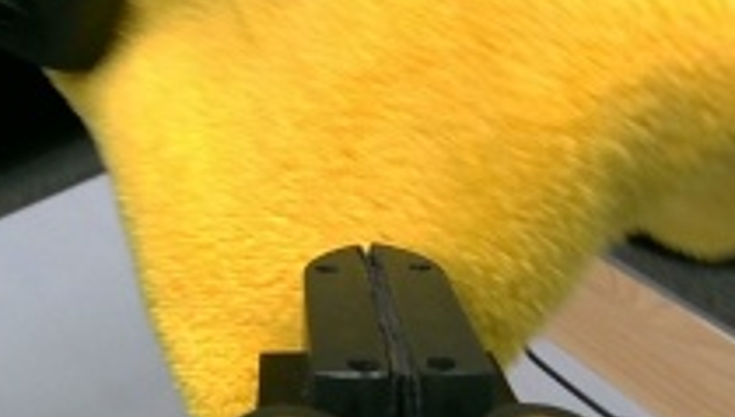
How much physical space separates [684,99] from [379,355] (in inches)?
2.96

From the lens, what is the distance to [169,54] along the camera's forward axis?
171 mm

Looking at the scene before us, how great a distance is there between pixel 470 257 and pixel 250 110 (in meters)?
0.063

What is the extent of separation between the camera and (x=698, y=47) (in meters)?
0.124

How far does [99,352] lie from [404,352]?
0.362 meters

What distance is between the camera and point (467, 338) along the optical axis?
83 millimetres

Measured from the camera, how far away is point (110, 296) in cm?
43.8

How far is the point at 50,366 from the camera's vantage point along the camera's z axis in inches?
15.55

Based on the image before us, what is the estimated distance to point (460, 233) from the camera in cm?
11.9

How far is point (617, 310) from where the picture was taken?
18.38 inches

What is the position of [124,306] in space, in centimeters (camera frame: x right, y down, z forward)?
(-14.3, 5.8, 43.3)

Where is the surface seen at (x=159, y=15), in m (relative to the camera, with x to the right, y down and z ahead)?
(-0.048, -0.044, 0.175)

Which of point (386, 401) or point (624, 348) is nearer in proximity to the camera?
point (386, 401)

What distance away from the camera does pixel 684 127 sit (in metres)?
0.128

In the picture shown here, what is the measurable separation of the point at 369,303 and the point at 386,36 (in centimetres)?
7.2

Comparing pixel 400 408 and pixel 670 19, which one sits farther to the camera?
pixel 670 19

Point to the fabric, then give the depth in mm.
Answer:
(358, 131), 140 mm

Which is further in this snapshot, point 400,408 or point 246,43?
point 246,43
